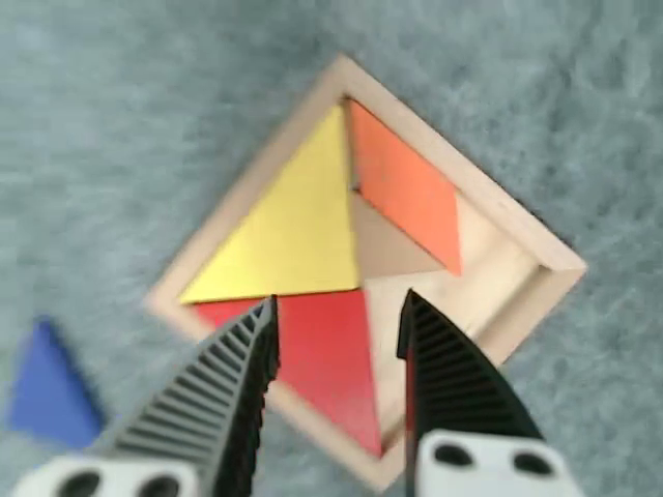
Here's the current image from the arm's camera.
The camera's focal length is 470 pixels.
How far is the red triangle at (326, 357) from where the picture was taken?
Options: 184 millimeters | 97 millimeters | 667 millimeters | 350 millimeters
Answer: 184 millimeters
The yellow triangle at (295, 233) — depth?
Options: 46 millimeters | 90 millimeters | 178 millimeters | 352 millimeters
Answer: 178 millimeters
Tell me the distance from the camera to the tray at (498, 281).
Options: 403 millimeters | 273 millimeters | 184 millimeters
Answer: 184 millimeters
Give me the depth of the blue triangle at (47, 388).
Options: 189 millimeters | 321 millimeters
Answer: 189 millimeters
